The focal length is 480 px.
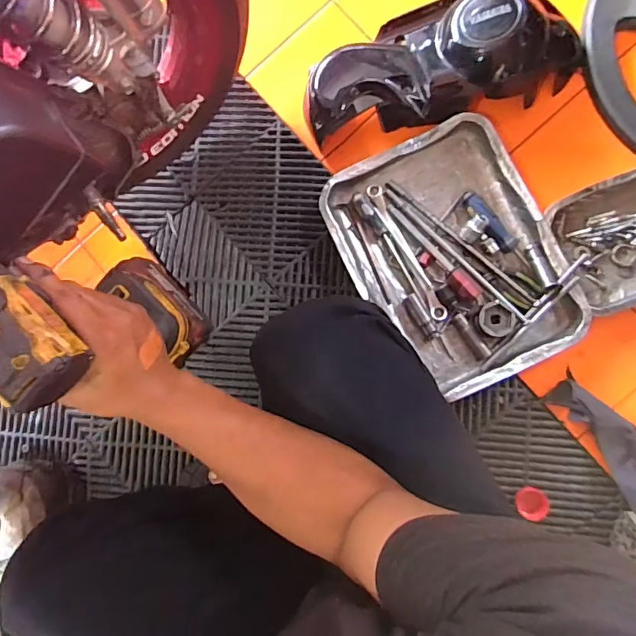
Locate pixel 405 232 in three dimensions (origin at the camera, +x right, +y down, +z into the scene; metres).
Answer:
(0.142, -0.139, 0.771)

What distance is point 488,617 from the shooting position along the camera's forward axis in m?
0.224

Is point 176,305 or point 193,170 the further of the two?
point 193,170

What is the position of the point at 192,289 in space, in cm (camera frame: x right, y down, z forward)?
(-21.2, -4.8, 80.3)

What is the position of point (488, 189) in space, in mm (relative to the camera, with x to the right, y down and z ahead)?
(274, -207, 765)

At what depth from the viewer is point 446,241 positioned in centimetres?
75.5

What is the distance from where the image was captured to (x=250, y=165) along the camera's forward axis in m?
0.815

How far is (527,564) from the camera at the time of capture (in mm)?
239

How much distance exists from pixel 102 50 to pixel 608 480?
0.848 m

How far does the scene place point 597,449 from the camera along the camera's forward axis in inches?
28.08

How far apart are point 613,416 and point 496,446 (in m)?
0.170

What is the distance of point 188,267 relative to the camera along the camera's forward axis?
80.5cm

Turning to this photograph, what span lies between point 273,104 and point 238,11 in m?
0.223

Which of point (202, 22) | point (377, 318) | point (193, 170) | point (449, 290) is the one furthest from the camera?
point (193, 170)

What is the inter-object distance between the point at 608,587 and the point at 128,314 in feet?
1.108

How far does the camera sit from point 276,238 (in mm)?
800

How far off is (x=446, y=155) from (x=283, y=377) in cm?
52.8

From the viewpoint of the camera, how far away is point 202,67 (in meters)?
0.657

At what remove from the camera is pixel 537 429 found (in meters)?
0.740

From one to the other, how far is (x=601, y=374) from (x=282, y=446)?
59.9 centimetres

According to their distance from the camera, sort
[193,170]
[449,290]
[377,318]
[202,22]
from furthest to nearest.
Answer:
[193,170] → [449,290] → [202,22] → [377,318]

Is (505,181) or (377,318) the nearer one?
(377,318)

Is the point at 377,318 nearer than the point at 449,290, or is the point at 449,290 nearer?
the point at 377,318
